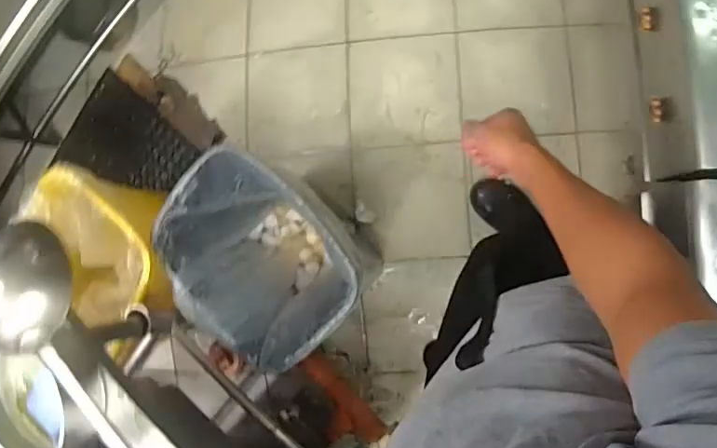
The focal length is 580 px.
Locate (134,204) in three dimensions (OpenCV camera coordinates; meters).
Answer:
(-0.700, -0.047, 1.684)

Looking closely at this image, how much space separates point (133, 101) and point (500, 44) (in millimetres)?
1140

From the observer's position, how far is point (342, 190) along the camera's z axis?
1509 mm

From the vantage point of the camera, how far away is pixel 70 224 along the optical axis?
1.091 metres

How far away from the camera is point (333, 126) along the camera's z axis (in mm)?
1567

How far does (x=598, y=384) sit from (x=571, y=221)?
6.84 inches

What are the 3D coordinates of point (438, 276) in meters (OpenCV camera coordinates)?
(0.211, 0.141, 1.521)

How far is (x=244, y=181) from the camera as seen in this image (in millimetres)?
1236

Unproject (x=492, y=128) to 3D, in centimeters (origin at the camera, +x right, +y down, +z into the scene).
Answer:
(15.1, -10.8, 63.3)

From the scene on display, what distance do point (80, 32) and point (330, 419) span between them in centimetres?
135.6

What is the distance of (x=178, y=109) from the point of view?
1.663 m

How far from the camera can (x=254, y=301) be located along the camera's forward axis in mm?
1213

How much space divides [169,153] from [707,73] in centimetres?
146.1

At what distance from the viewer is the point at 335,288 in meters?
1.113

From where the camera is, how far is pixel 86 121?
171.8cm

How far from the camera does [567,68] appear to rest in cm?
142.6
